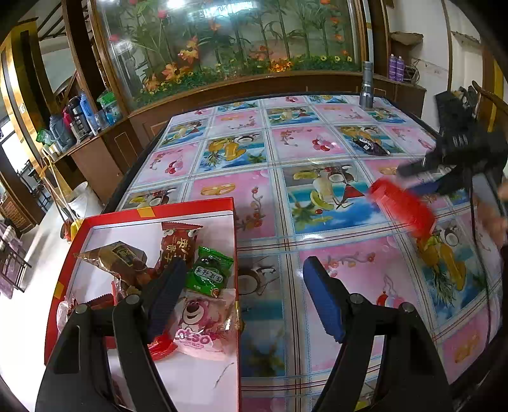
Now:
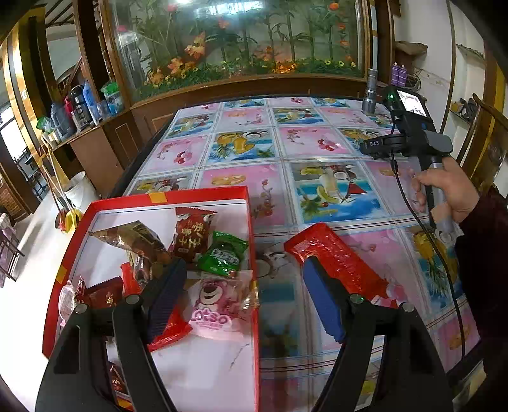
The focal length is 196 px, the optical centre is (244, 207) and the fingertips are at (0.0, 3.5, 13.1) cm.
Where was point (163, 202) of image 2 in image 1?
[151, 216]
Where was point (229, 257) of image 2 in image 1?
[213, 275]
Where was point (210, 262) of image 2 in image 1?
[193, 280]
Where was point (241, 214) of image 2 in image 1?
[228, 226]
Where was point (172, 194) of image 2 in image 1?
[159, 208]
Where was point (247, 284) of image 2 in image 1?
[231, 302]
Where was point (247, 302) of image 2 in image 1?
[228, 323]
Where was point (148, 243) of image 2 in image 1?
[126, 265]
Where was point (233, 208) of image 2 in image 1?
[220, 220]
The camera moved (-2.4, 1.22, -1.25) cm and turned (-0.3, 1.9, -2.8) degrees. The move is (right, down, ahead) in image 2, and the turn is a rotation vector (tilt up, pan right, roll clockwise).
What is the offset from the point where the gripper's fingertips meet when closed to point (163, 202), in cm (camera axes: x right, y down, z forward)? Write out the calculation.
Match in image 1: (151, 216)
Lens distortion: too large to triangulate
Estimated depth ≈ 26.1 cm
Right of the camera ≈ -11.4 cm
Down from the camera ≈ -0.7 cm
From the fingertips = (right, down, depth) - fingertips = (-11.4, -0.7, 26.1) - (0.0, 3.5, 13.1) = (-11.4, -4.2, 13.0) cm
Is that point where the fingertips would close? no
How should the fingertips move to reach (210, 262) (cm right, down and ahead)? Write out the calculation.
Match in image 1: (193, 280)
Lens distortion: too large to triangulate
Estimated depth ≈ 18.4 cm
Right of the camera ≈ -3.3 cm
Down from the camera ≈ 5.3 cm
From the fingertips = (right, down, depth) - fingertips = (-3.3, 5.3, 18.4) - (0.0, 3.5, 13.1) = (-3.3, 1.8, 5.3) cm
Is that point where the fingertips would close? no
